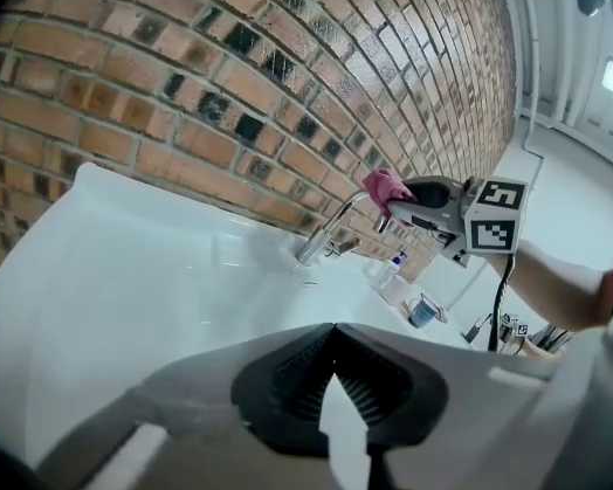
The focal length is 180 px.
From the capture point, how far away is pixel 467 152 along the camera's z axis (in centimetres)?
60.2

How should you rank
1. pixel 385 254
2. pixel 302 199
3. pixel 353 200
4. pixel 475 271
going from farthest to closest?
pixel 475 271
pixel 385 254
pixel 302 199
pixel 353 200

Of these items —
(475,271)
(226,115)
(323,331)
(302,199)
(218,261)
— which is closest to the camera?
(323,331)

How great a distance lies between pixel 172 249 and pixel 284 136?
11.39 inches

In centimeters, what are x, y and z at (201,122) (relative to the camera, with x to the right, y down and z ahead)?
(-18.0, -20.0, 23.7)

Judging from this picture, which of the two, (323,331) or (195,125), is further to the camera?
(195,125)

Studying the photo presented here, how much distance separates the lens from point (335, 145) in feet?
1.189

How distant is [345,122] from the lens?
1.091 ft

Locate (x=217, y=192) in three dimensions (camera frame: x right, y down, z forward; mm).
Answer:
(-180, -102, 328)

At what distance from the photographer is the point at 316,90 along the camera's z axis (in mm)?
269

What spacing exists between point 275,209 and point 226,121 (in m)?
0.214

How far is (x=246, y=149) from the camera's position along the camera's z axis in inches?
11.76

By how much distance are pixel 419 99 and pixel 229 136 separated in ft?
1.690

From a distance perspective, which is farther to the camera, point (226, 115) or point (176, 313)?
point (226, 115)

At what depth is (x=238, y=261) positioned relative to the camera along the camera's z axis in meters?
0.347

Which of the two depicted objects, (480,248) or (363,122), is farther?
(363,122)

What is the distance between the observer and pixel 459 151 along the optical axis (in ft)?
1.863

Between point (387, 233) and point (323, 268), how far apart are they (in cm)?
36.2

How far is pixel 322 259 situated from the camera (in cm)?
53.5

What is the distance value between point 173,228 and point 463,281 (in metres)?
1.666

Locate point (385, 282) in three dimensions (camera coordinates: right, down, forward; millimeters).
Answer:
(289, 143, 608)

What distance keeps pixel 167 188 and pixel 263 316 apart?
0.979 ft

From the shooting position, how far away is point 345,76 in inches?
10.38
